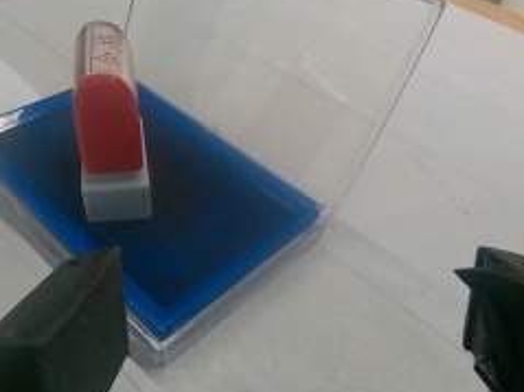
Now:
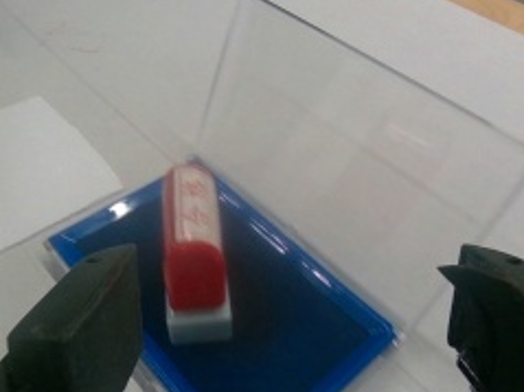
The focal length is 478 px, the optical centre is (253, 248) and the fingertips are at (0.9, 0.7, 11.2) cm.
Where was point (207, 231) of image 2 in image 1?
[118, 70]
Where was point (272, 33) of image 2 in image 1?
out of view
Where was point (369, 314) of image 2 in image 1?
[291, 194]
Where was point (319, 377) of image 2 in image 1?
[240, 247]
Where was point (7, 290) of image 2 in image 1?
out of view
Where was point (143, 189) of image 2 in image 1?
[62, 93]
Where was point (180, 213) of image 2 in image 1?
[91, 56]
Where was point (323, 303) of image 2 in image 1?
[245, 184]
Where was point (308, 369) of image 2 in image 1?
[229, 240]
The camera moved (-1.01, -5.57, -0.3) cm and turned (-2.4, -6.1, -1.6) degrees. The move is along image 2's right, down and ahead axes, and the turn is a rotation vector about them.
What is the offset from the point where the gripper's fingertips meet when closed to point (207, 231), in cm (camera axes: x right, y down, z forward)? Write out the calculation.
Same point in image 1: (118, 70)
Lens distortion: small
With the camera's turn undone = (118, 70) rotated by (2.4, 6.1, 1.6) degrees = (175, 48)
Shift in y = 48 - 231 = -183 px
Pixels from centre = 48 - 248 = -200 px
Depth = (focal length * move down - pixels from centre * move ahead) / shift = (478 * (-5.57) - (-200) * (-0.3)) / (-183) = (-2662.46 - 60) / (-183) = -2722.46 / (-183) = 14.9 cm
Right of the camera = (x - centre x) * depth / focal length = (207 - 253) * 14.9 / 478 = -1.4 cm
Down from the camera = (y - centre y) * depth / focal length = (231 - 248) * 14.9 / 478 = -0.5 cm
Offset = (right, down, depth) - fingertips = (-1.4, -0.5, 14.9) - (0.9, 0.7, 11.2) = (-2.3, -1.2, 3.7) cm
Between the fingers? no
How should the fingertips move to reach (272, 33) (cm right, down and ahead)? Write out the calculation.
Same point in image 1: out of view, so can't triangulate
Depth by eye: about 20.4 cm
Right of the camera = (x - centre x) * depth / focal length = (272 - 253) * 20.4 / 478 = 0.8 cm
Down from the camera = (y - centre y) * depth / focal length = (33 - 248) * 20.4 / 478 = -9.2 cm
Offset = (right, down, depth) - fingertips = (0.8, -9.2, 20.4) - (0.9, 0.7, 11.2) = (-0.1, -9.9, 9.2) cm
Between the fingers? no
